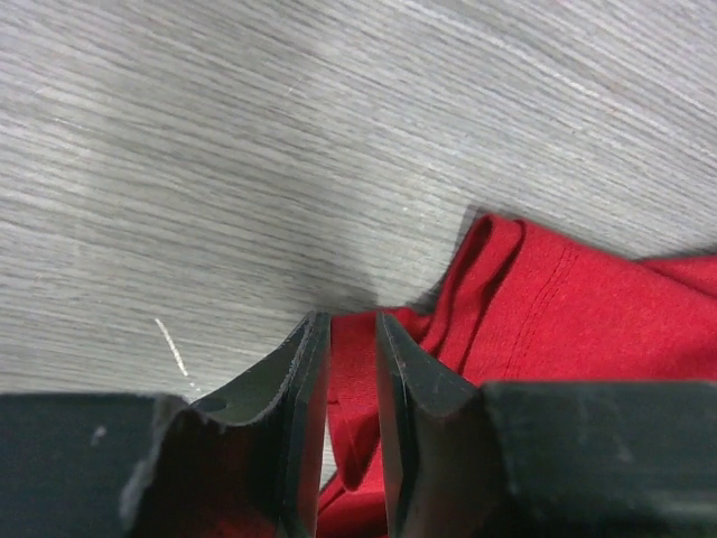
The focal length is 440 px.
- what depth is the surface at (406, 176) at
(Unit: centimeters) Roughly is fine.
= 14
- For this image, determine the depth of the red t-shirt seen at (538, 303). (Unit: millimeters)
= 157
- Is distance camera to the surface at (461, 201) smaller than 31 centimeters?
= Yes.
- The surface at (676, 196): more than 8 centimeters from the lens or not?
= Yes.
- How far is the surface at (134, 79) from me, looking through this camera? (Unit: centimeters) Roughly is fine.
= 11
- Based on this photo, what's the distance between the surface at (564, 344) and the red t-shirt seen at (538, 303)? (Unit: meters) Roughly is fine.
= 0.03
